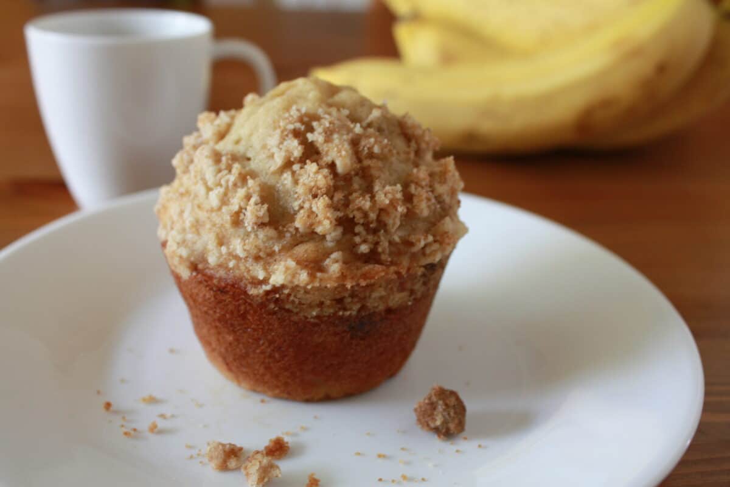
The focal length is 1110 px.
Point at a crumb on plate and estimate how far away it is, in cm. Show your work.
Position in the image: (441, 413)
Edges: (420, 400), (464, 425)
Size in the image = sqrt((464 - 420)^2 + (425 - 400)^2) = 51 px
Actual size: about 1.4 cm
Distance from the camera = focal length * actual size / size in the image = 1110 * 1.4 / 51 = 30.5 cm
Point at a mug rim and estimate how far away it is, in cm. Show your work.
Position in the image: (107, 13)
Edges: (24, 26), (212, 25)
Size in the image = sqrt((212 - 24)^2 + (26 - 25)^2) = 188 px
Actual size: about 7.2 cm
Distance from the camera = focal length * actual size / size in the image = 1110 * 7.2 / 188 = 42.5 cm
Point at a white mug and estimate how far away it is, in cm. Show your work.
Position in the image: (125, 92)
Edges: (51, 140), (237, 39)
Size in the image = sqrt((237 - 51)^2 + (140 - 39)^2) = 212 px
Actual size: about 7.8 cm
Distance from the camera = focal length * actual size / size in the image = 1110 * 7.8 / 212 = 40.8 cm
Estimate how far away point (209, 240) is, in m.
0.300
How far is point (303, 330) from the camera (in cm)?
30.6
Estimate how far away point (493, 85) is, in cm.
46.4
